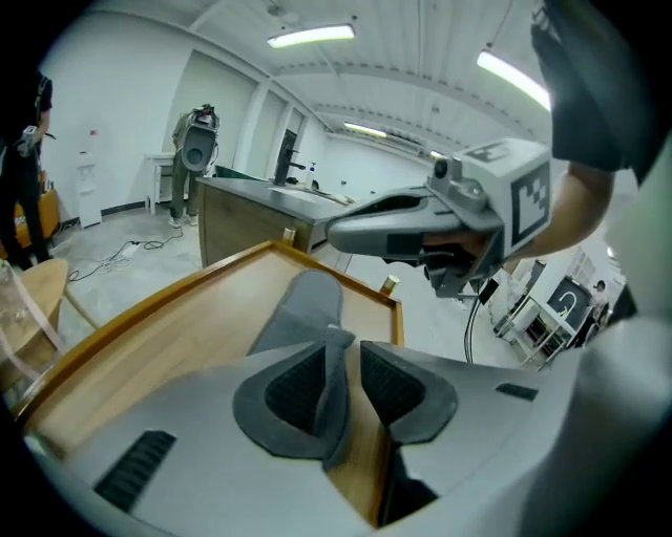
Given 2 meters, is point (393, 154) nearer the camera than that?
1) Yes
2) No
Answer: 2
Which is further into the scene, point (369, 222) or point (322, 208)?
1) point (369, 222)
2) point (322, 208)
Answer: 2
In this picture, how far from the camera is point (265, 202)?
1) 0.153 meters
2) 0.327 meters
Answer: 2
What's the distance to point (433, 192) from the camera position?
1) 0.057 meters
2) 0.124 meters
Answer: 2
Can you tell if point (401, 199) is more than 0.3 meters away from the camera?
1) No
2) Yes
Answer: 1
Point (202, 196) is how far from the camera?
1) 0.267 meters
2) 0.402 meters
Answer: 2
